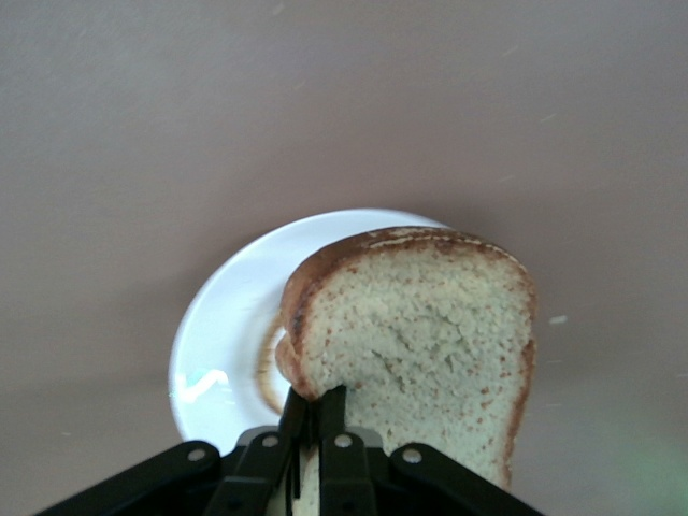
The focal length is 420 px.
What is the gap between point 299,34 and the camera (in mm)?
238

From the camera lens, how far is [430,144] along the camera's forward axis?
0.878ft

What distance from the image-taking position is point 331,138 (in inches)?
10.11

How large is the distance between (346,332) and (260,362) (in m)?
0.159

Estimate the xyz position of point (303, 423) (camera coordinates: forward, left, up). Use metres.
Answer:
(0.135, 0.014, -0.053)

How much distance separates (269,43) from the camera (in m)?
0.237

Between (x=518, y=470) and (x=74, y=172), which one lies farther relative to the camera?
(x=518, y=470)

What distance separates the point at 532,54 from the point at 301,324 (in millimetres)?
237

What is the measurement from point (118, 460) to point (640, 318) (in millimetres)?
414

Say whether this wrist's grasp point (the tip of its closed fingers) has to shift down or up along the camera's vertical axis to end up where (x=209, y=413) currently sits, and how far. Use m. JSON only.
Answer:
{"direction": "down", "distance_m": 0.041}

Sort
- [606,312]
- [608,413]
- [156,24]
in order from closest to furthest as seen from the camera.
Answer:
[156,24] → [606,312] → [608,413]

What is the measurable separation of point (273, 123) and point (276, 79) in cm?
2.5

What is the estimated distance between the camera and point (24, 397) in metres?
0.272

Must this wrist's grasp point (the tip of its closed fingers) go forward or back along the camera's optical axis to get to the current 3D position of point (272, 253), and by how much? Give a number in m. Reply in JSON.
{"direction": "forward", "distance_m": 0.079}

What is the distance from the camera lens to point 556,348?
0.327 metres

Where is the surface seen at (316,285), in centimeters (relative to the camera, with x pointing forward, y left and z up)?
(13.5, 1.0, -0.8)

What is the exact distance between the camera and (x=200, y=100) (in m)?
0.239

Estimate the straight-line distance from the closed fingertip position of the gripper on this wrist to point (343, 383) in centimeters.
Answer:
2.8

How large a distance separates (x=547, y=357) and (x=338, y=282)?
261 mm

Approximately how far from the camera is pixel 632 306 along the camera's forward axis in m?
0.328

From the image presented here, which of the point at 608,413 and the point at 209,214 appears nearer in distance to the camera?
the point at 209,214

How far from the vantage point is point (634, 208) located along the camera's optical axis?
0.996ft

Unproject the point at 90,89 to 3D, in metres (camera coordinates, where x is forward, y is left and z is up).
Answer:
(0.229, 0.142, 0.095)

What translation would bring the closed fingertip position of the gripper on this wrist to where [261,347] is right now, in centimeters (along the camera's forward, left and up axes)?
(11.4, 4.6, 0.1)

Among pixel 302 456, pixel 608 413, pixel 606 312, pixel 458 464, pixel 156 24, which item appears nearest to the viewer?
pixel 458 464

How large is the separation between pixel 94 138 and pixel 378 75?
17.0cm

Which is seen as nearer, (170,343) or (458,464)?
(458,464)
